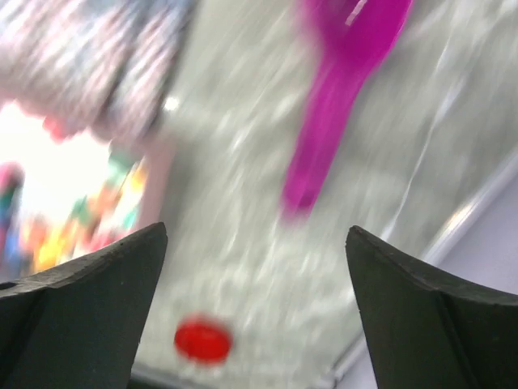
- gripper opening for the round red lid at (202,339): 6.2 centimetres
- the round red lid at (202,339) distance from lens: 33.8 centimetres
